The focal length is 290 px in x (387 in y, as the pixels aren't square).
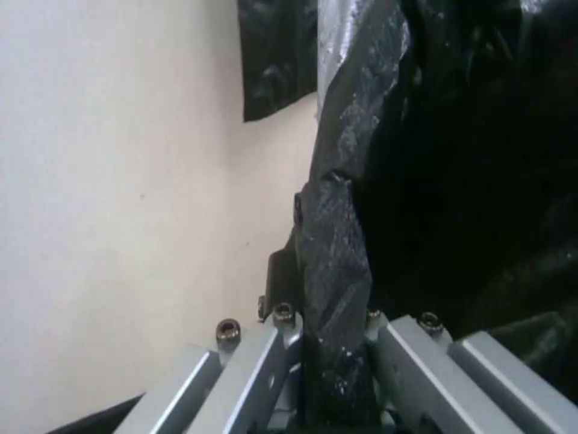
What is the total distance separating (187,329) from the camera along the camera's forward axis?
0.498 metres

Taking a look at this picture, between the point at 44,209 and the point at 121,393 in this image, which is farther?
the point at 121,393

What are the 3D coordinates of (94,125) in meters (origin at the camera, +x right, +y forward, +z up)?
(-0.224, 0.333, 0.083)

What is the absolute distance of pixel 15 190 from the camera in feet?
1.074

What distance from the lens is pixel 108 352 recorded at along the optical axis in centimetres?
45.9

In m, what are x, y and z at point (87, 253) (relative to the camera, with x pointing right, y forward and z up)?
(-0.268, 0.387, -0.032)

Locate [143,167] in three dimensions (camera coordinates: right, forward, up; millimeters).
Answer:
(-185, 372, 51)

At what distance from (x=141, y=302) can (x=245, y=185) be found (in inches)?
8.30

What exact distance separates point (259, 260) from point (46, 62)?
331 mm

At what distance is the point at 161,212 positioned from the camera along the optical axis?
404 millimetres

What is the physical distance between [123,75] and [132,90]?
0.047ft

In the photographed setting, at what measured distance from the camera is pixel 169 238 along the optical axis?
0.423m

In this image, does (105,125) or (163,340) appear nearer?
(105,125)

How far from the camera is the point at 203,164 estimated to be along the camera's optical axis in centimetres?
39.9

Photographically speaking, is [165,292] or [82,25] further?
[165,292]

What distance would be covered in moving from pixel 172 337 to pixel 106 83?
31.3cm

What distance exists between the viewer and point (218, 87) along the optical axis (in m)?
0.368

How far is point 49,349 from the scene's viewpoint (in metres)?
0.417

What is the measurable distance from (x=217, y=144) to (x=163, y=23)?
12.3 centimetres

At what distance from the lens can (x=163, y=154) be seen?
1.229ft

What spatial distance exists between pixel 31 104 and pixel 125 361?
316 millimetres
